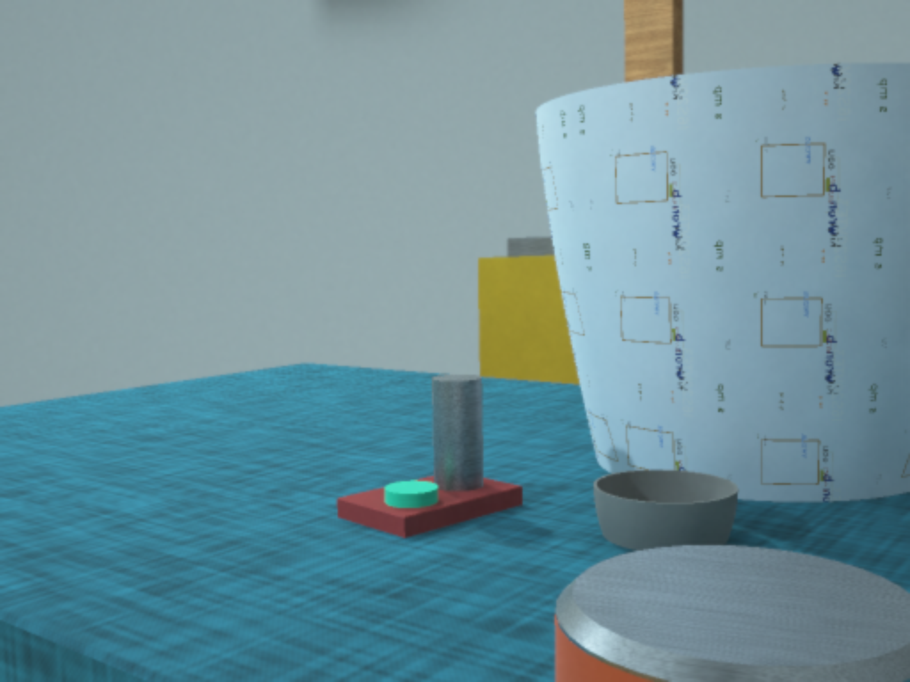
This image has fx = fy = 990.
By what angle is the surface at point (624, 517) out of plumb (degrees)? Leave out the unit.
8
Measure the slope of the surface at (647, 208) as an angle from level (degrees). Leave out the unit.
82
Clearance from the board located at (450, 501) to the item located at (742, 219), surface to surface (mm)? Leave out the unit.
65
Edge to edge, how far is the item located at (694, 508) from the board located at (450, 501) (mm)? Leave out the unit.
46
